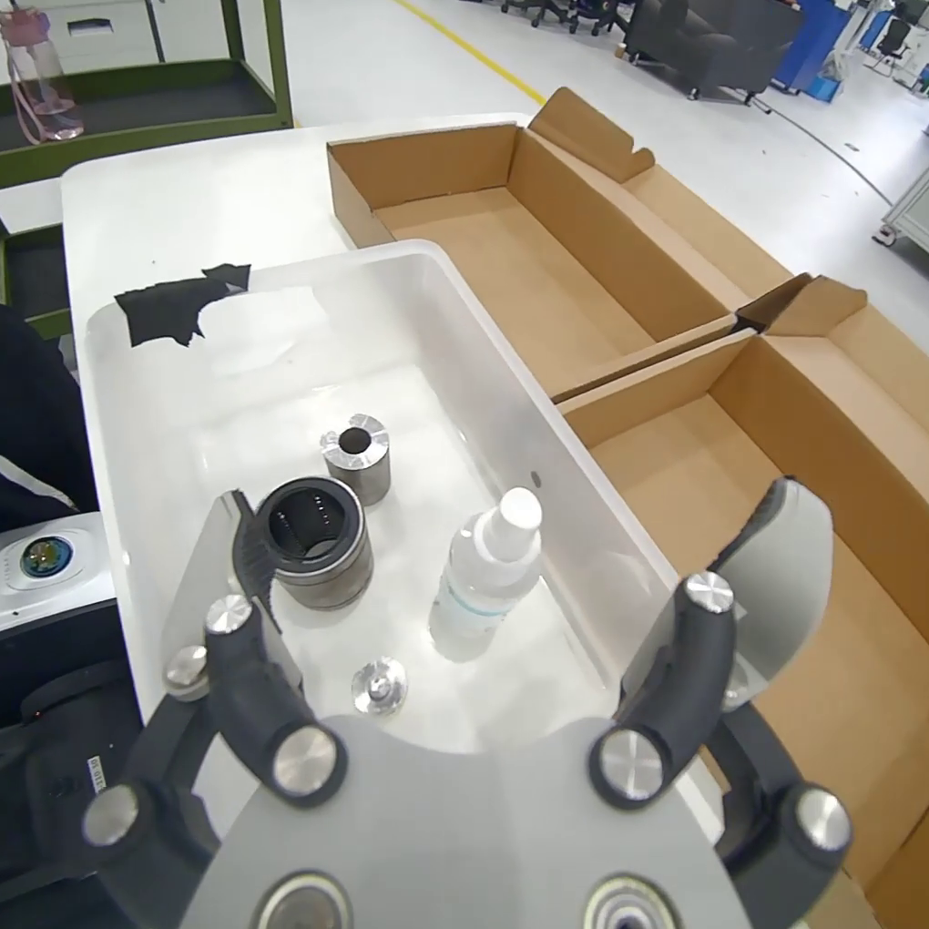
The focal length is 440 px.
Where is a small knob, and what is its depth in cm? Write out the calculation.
Pixel: (379, 686)
Edges: (352, 686), (408, 686)
Size in pixels = 408 - 352 = 56 px
Physical size ~ 3.0 cm
Depth = focal length * physical size / size in pixels = 440 * 3.0 / 56 = 23.6 cm
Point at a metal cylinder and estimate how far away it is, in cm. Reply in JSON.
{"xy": [357, 460], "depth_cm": 24.3}
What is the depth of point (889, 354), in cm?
41.8
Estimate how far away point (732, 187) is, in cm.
202.3
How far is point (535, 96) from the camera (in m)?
2.215
